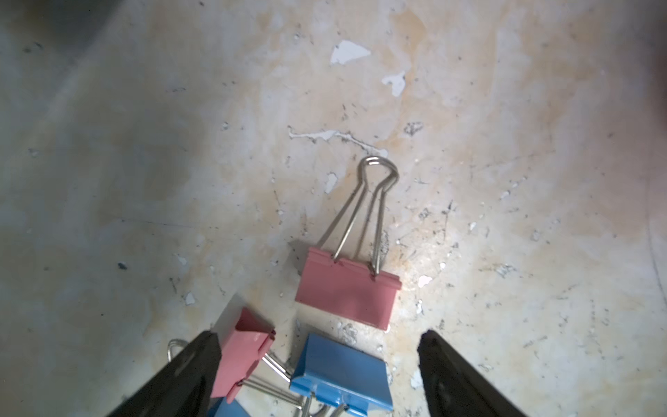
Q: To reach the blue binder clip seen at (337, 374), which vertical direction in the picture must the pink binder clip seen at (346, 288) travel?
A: Down.
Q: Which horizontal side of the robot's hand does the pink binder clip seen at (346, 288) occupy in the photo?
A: Right.
